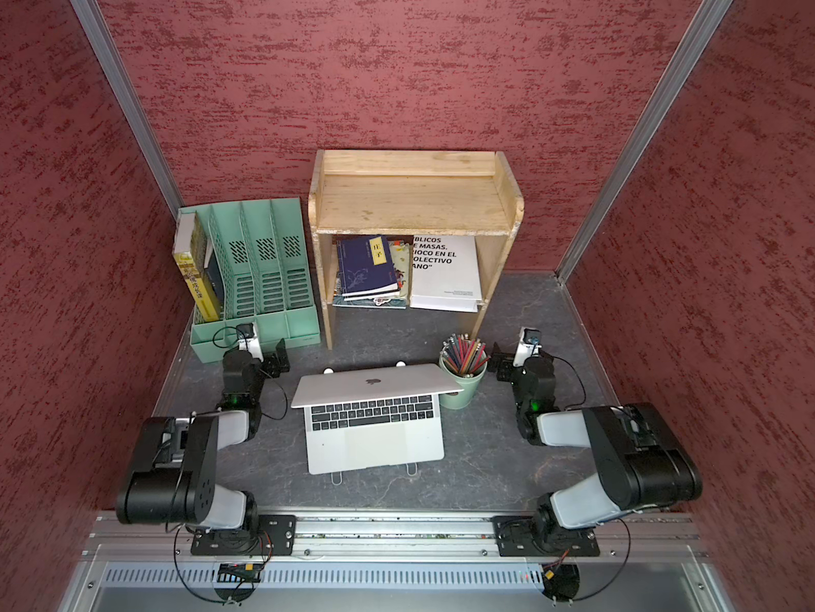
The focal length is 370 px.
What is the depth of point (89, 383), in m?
0.746
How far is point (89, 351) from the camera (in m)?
0.745
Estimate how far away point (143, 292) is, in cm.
92.5
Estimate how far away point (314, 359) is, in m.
1.026
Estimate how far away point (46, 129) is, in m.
0.642
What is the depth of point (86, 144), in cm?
73.5
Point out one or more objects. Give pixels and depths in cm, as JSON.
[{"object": "green pencil cup", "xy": [452, 400], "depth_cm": 91.6}, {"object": "coloured pencils bunch", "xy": [467, 356], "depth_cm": 87.8}, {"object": "green file organizer", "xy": [261, 250], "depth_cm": 117.3}, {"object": "white book with black text", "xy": [445, 270], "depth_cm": 88.5}, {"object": "dark blue book", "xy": [366, 265], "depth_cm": 90.8}, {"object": "yellow book", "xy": [189, 248], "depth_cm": 91.0}]
